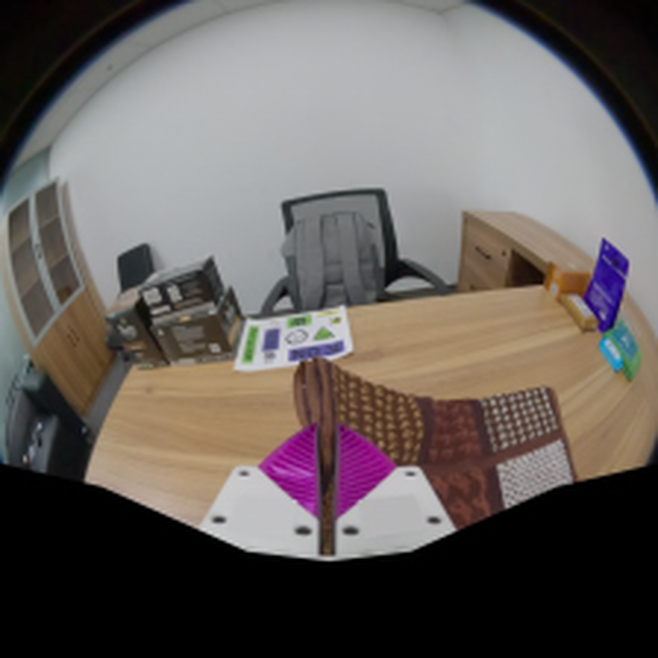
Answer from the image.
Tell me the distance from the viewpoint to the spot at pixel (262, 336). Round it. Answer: Roughly 46cm.
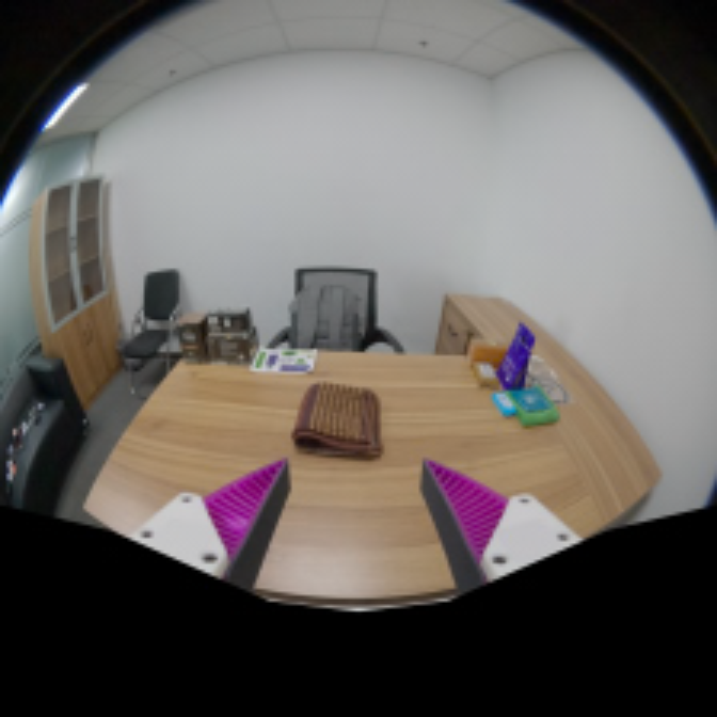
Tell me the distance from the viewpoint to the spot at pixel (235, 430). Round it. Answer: Roughly 58cm.
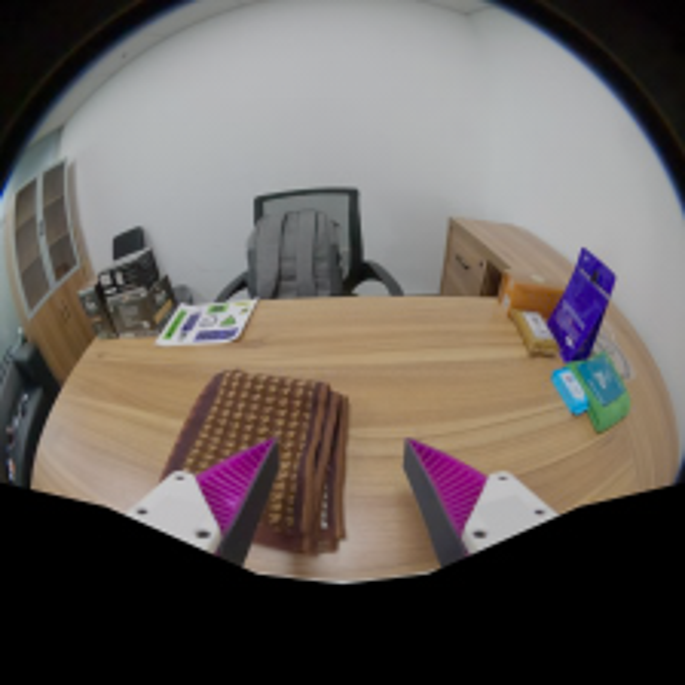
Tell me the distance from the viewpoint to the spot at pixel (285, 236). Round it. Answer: Roughly 85cm.
